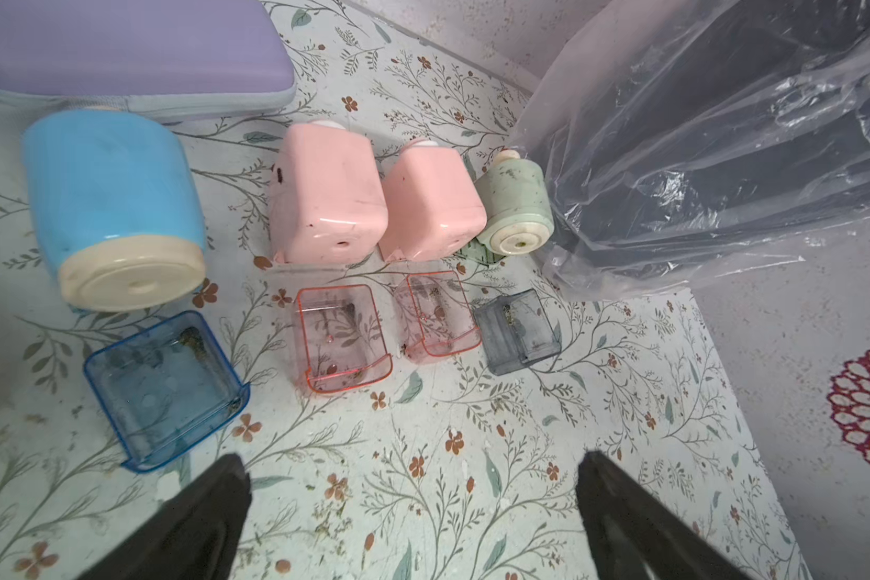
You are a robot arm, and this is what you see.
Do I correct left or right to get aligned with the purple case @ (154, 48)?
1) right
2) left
2
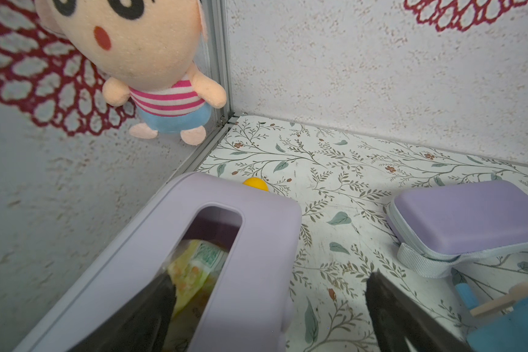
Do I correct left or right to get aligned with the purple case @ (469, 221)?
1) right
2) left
1
